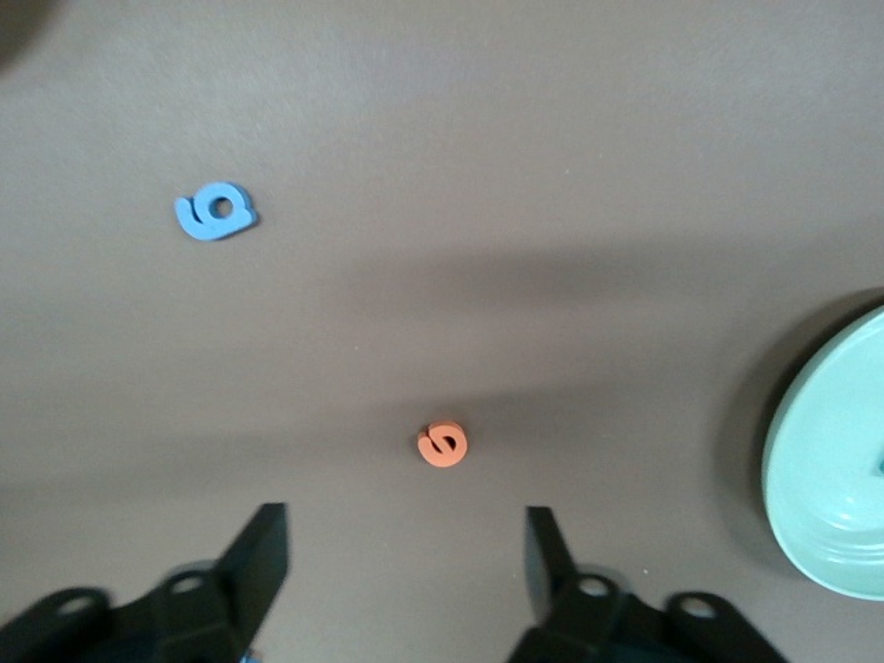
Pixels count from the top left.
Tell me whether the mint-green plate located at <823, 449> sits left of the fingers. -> no
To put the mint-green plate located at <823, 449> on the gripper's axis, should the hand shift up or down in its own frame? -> down
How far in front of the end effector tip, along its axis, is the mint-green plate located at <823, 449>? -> 146 millimeters
